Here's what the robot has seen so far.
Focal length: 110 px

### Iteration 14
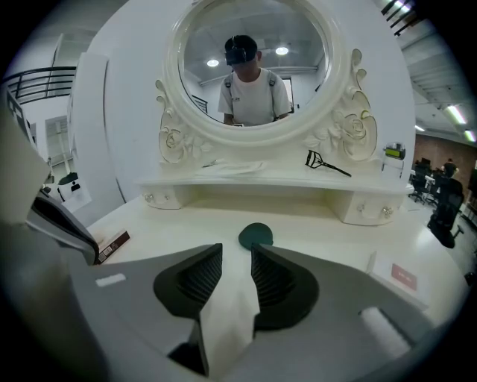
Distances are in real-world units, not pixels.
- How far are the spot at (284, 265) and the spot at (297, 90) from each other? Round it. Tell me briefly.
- Just about 4.64 m.

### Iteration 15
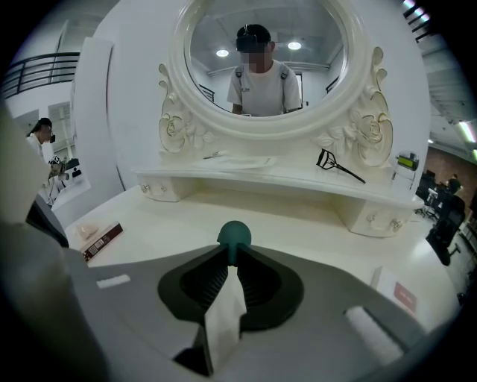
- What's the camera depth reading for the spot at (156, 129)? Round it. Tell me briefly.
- 0.36 m or so.
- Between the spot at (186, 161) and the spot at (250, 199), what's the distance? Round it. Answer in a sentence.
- My estimate is 0.22 m.
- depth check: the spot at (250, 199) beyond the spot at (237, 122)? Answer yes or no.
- Yes

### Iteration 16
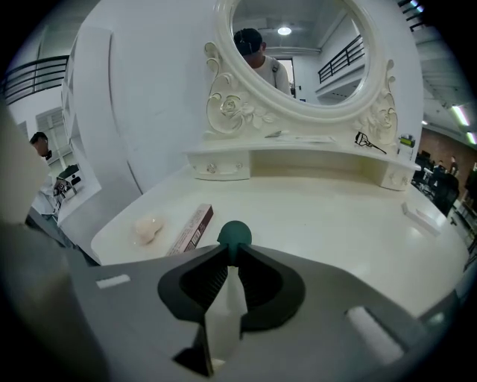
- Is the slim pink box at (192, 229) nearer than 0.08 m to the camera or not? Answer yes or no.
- No

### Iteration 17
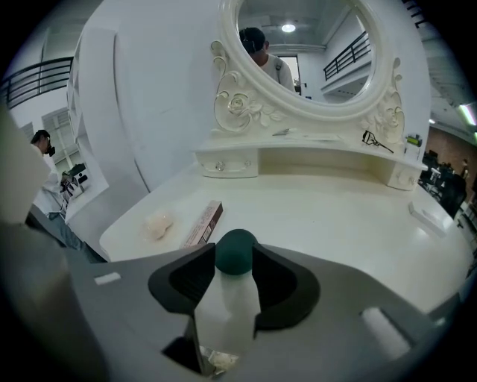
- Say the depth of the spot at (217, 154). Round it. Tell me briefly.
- Around 0.27 m.
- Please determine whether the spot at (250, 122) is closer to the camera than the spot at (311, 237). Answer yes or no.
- No
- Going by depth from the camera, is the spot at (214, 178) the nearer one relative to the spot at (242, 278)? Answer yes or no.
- No
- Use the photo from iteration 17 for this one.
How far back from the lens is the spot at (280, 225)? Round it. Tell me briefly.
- 0.15 m, roughly.
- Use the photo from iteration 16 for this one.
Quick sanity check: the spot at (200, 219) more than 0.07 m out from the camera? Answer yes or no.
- Yes
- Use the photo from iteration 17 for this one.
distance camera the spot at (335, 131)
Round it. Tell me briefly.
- Roughly 0.24 m from the viewpoint.
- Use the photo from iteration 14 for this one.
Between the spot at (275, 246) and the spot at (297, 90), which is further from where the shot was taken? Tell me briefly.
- The spot at (297, 90), by depth.
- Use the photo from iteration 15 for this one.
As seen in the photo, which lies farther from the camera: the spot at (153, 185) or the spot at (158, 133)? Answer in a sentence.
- The spot at (158, 133) sits farther back.
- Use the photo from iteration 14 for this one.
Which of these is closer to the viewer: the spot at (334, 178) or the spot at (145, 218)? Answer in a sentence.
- The spot at (334, 178) is closer.
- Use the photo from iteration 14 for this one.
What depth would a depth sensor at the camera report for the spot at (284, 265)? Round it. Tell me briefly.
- Approximately 0.07 m.
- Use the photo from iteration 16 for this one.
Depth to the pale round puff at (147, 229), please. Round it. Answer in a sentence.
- The pale round puff at (147, 229) sits about 0.14 m away.
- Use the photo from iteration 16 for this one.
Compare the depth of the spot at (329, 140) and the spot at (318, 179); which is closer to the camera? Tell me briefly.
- Going with the spot at (329, 140).
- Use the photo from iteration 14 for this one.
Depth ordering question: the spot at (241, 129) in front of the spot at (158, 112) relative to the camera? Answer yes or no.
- Yes
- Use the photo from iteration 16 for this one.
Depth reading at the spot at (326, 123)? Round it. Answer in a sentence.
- Its depth is about 0.24 m.
